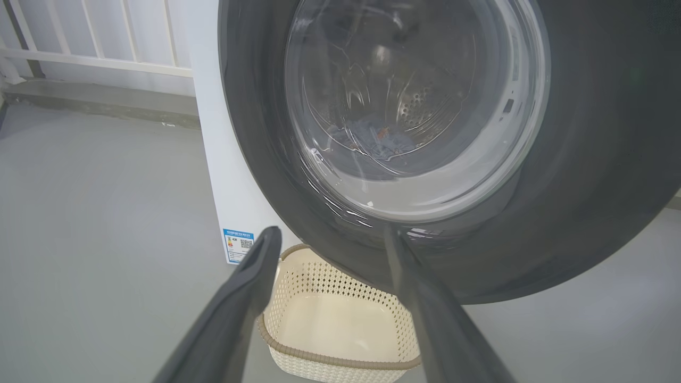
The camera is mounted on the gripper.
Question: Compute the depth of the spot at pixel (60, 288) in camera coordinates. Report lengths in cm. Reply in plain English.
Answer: Along the camera's viewing axis, the spot at pixel (60, 288) is 48.0 cm out.

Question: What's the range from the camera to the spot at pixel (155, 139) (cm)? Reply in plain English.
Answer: The range from the camera to the spot at pixel (155, 139) is 89.6 cm.

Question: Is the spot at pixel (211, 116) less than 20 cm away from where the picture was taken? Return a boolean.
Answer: False

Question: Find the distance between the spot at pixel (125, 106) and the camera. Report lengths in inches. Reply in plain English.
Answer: Seen from the camera, the spot at pixel (125, 106) lies at a depth of 37.1 in.

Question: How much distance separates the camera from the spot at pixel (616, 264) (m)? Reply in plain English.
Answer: The camera sees the spot at pixel (616, 264) at a depth of 0.750 m.

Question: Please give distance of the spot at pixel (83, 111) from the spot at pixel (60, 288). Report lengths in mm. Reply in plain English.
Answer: The segment joining the spot at pixel (83, 111) and the spot at pixel (60, 288) has a length of 841 mm.

